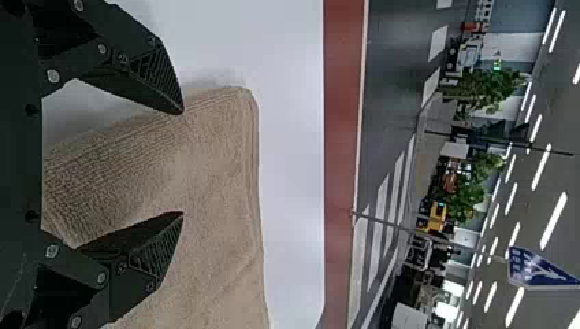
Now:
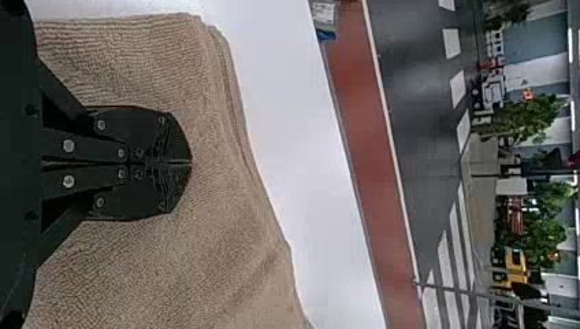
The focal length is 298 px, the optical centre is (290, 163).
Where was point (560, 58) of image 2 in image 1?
[536, 37]
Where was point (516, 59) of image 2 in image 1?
[498, 29]
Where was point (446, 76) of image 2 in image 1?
[430, 28]
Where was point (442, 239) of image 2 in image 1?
[385, 180]
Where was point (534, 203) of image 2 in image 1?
[468, 168]
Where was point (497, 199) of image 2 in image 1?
[440, 159]
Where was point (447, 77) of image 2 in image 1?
[431, 29]
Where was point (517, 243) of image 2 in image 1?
[444, 199]
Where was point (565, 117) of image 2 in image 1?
[519, 96]
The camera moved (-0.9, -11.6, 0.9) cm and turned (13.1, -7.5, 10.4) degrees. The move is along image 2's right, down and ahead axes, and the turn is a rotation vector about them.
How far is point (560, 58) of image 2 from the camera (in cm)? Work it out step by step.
Same point in image 1: (536, 37)
Lens distortion: small
Without the rotation = (536, 37) rotated by (-13.1, 7.5, -10.4) degrees = (560, 56)
Disparity in y = 56 - 58 = -2 px, too small to triangulate
Estimated depth ≈ 1092.0 cm
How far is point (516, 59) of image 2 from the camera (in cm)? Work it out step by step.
Same point in image 1: (498, 29)
Lens distortion: small
Without the rotation = (498, 29) rotated by (-13.1, 7.5, -10.4) degrees = (516, 58)
Disparity in y = 58 - 59 = -1 px, too small to triangulate
Estimated depth ≈ 1163.7 cm
